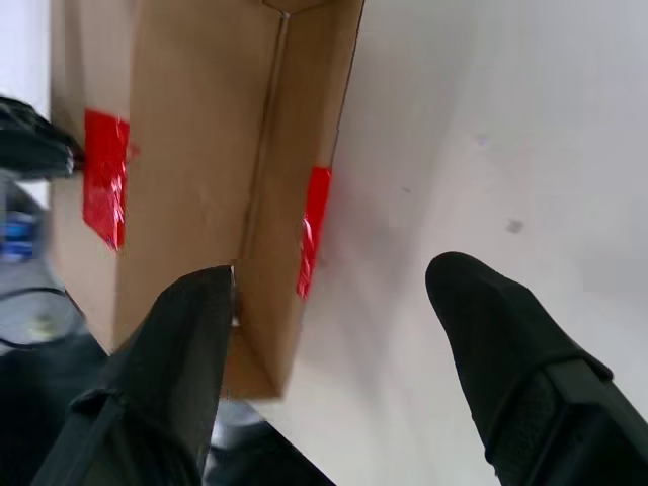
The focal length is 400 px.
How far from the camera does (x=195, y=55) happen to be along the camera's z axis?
142mm

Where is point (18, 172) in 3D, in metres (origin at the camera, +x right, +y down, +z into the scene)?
(-0.129, -0.026, 0.172)

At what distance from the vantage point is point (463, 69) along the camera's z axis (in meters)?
0.142

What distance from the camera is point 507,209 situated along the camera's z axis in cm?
13.7

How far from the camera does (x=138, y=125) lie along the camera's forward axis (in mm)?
136

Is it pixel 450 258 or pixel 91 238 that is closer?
pixel 450 258

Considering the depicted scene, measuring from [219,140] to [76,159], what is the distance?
0.201 feet

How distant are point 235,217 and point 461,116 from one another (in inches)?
3.96

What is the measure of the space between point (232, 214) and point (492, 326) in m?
0.128

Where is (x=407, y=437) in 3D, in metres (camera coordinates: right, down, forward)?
(0.039, 0.089, 0.172)

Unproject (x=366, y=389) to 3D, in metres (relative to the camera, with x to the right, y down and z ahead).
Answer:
(0.023, 0.073, 0.186)

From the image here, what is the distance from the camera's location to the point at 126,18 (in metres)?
0.128

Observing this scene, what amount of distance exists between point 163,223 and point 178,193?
0.013 meters

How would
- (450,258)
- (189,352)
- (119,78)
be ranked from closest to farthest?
(189,352)
(450,258)
(119,78)

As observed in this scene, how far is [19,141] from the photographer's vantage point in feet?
0.547

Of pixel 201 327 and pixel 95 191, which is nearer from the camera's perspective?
pixel 201 327

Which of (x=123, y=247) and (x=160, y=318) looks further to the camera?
(x=123, y=247)

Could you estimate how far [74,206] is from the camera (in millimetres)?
178

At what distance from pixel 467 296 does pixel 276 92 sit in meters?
0.121

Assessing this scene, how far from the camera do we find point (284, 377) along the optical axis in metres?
0.173

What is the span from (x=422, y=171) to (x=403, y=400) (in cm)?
9.8

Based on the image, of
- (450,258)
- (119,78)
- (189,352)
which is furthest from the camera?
(119,78)

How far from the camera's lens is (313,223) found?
152 millimetres
